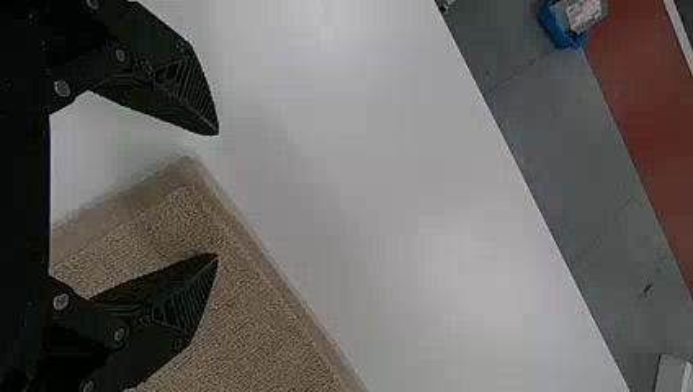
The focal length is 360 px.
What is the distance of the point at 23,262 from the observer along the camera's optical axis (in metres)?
0.09

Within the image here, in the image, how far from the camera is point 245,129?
21.5 centimetres

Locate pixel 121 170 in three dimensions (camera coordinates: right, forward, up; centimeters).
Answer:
(-12.0, 18.7, 1.3)

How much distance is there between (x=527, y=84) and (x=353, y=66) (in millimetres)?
1503

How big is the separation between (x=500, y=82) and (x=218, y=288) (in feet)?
4.92

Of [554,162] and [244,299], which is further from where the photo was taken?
[554,162]

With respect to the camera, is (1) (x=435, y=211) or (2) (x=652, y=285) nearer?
(1) (x=435, y=211)

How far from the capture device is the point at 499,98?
1418 millimetres

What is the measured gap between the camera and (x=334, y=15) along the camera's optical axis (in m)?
0.24

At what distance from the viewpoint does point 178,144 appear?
19.9cm

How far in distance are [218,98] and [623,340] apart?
2.09 metres

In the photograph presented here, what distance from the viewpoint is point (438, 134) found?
272 mm

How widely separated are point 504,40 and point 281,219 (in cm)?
155.9

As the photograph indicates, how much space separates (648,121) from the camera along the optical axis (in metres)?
1.84

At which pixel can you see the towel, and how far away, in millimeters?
(245,335), 206 millimeters

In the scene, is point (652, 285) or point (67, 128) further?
point (652, 285)

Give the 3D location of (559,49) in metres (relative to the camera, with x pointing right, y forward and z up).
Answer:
(0.968, 1.592, 0.659)

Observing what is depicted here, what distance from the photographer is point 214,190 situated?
203mm
